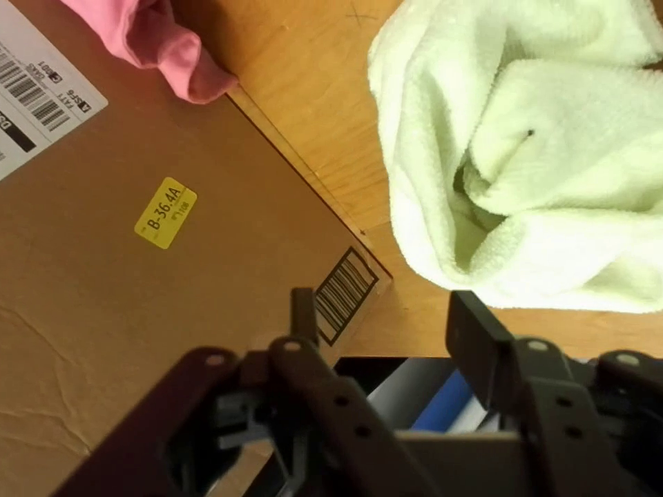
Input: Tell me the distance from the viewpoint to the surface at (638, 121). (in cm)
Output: 20.4 centimeters
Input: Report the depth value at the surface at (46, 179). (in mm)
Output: 300 millimeters
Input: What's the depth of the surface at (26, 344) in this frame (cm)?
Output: 27.4 centimeters
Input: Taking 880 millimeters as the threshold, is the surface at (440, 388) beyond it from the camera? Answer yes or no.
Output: Yes
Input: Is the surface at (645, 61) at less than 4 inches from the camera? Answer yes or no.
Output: No
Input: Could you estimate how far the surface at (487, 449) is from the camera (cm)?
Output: 9.0 centimeters
